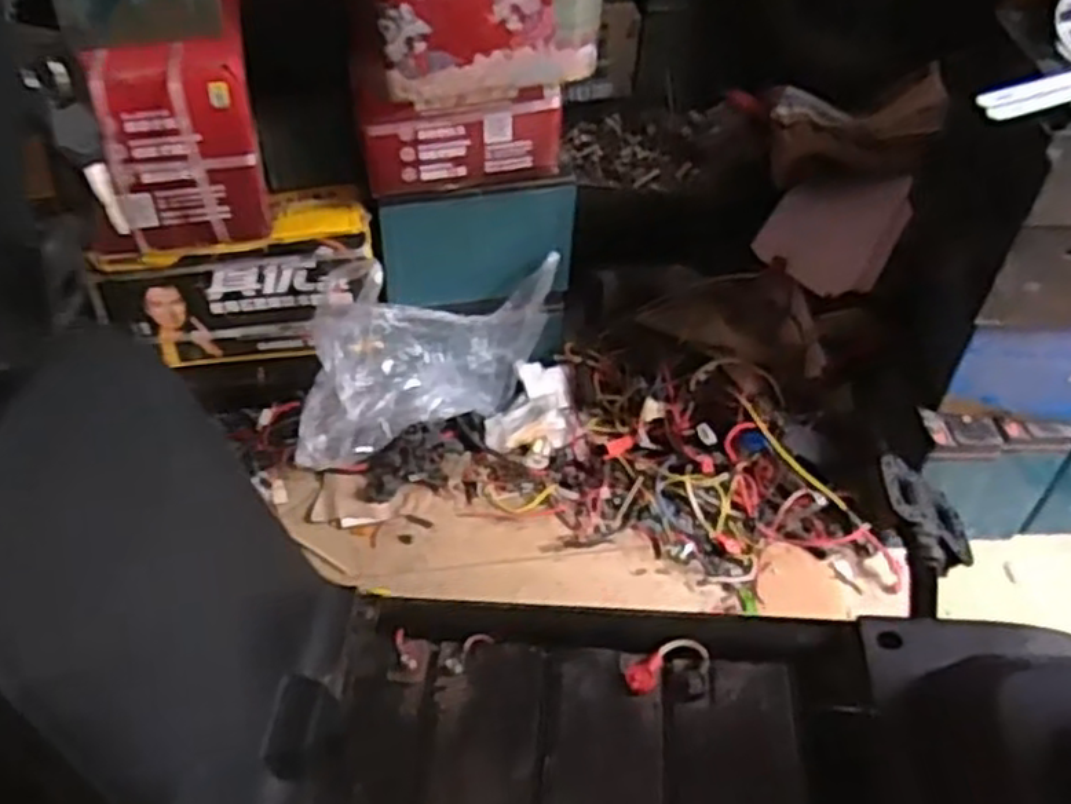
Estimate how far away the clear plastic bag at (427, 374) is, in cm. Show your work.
Edges: (312, 327), (544, 327)
Actual span: about 27.8 cm
Apparent span = 544 - 312 = 232 px
Focal length: about 930 px
Distance from the camera = focal length * actual span / apparent span = 930 * 27.8 / 232 = 111.4 cm
